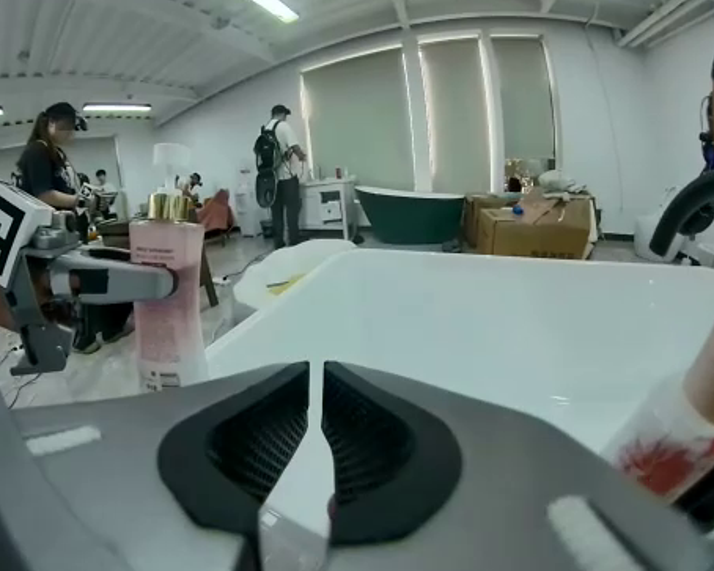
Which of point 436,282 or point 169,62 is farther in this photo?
point 169,62

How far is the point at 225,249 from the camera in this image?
9.314ft

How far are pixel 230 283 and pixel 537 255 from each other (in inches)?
93.57

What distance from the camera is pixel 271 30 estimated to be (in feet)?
5.557

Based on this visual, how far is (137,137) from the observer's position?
293.5 centimetres

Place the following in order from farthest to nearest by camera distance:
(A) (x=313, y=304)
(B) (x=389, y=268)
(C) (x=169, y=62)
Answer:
1. (C) (x=169, y=62)
2. (B) (x=389, y=268)
3. (A) (x=313, y=304)

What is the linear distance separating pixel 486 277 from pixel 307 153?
310.1 cm

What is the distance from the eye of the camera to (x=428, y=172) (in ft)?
8.539

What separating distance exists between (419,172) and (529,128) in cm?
142.8

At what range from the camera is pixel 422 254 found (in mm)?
711

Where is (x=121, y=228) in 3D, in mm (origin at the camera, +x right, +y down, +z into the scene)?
(-1295, -268, 915)

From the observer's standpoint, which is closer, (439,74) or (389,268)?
(389,268)

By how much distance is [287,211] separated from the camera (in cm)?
263.2

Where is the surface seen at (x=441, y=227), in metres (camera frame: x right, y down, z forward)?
(0.889, -0.586, 2.408)

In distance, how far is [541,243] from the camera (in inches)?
57.71

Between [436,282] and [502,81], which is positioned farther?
[502,81]

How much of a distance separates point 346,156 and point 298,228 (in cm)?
118.7

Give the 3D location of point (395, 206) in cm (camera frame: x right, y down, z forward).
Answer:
(40.1, -78.0, 231.3)

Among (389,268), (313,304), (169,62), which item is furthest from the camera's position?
(169,62)

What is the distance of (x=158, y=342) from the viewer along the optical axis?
6.45 inches

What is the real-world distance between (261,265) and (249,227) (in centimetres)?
215.3

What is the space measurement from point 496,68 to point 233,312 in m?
3.514

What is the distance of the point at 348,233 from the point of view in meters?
2.829
